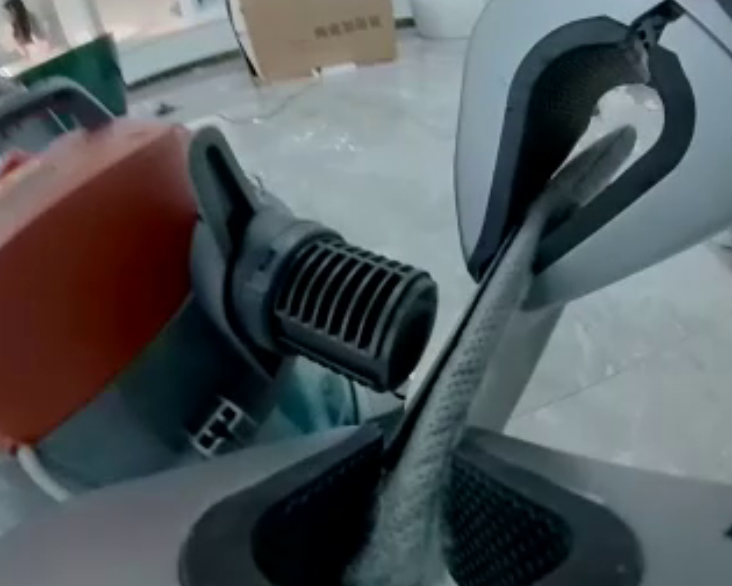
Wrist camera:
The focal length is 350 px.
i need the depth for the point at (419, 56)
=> roughly 171.8 centimetres
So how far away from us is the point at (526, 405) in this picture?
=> roughly 47.9 centimetres
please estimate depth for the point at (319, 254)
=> roughly 12.9 centimetres
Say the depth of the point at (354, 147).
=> roughly 103.5 centimetres
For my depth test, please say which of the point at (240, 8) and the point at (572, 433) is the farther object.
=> the point at (240, 8)
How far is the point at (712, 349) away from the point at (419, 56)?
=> roughly 196.0 centimetres
